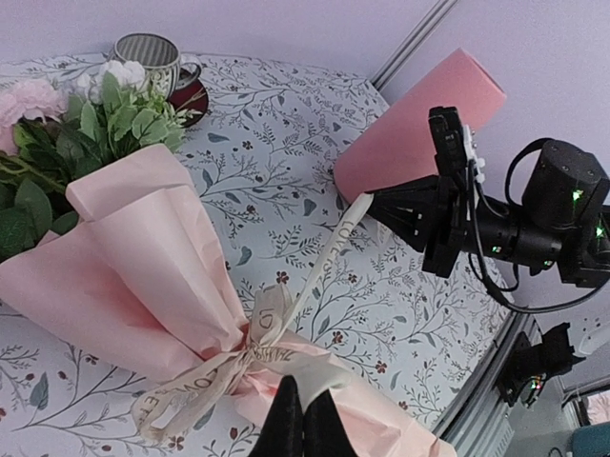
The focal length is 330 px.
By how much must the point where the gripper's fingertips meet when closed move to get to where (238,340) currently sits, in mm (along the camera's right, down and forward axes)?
(-41, 23, 105)

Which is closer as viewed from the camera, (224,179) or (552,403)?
(224,179)

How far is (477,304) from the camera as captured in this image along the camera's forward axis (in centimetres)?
54.8

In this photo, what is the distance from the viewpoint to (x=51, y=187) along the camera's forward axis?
0.691 feet

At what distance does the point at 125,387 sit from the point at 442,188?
1.089ft

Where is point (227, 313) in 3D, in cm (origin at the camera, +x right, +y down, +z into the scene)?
(-4.7, 5.6, 19.4)

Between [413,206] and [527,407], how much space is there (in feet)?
1.846

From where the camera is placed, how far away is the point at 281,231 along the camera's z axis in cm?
40.4

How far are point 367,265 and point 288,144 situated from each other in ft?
0.725

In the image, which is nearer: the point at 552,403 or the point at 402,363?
the point at 402,363

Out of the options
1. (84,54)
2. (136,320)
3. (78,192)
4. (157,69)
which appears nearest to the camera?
(78,192)

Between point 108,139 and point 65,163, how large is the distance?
0.043 m

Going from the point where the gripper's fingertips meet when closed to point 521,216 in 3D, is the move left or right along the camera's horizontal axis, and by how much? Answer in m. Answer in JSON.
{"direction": "right", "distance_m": 0.202}

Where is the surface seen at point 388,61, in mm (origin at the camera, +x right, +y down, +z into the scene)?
(239, -450, 801)

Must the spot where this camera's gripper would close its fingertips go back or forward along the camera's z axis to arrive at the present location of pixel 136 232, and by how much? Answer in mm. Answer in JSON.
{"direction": "forward", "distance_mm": 65}

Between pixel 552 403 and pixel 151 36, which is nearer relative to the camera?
pixel 151 36

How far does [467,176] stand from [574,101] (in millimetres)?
573

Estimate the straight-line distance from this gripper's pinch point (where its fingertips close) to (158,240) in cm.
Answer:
11.5

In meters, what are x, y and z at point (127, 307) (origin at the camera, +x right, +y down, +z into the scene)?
(-0.115, 0.054, 0.188)

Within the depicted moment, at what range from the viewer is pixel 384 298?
43.4 cm

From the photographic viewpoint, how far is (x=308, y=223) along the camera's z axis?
1.421 ft

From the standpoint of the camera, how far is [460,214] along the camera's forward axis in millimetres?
255

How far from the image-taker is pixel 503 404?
44.6 centimetres

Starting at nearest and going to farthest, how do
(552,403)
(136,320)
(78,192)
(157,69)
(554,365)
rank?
(78,192) < (136,320) < (157,69) < (554,365) < (552,403)

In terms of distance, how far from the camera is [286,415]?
0.225ft

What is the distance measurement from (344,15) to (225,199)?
0.492m

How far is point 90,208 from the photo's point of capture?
16.1cm
